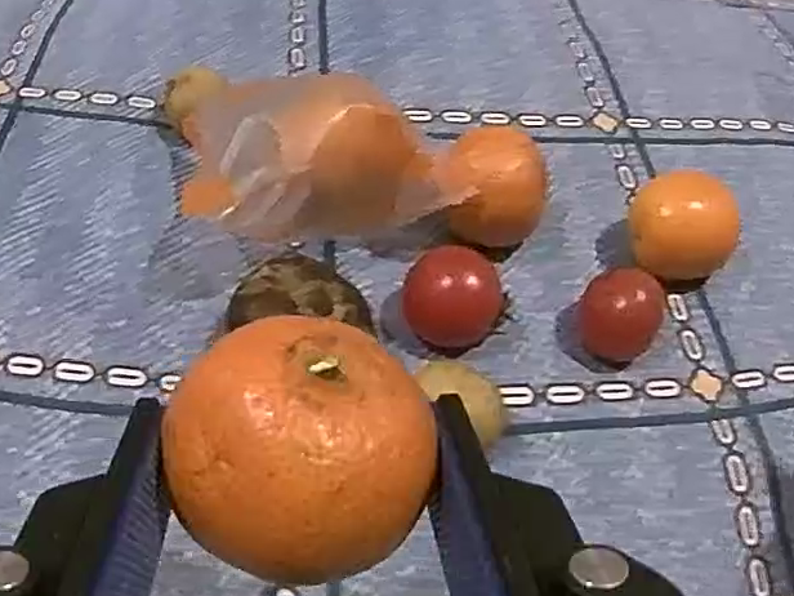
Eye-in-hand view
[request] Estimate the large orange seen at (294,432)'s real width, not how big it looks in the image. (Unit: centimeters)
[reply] 3.7 cm
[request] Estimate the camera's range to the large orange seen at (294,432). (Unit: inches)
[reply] 3.8 in
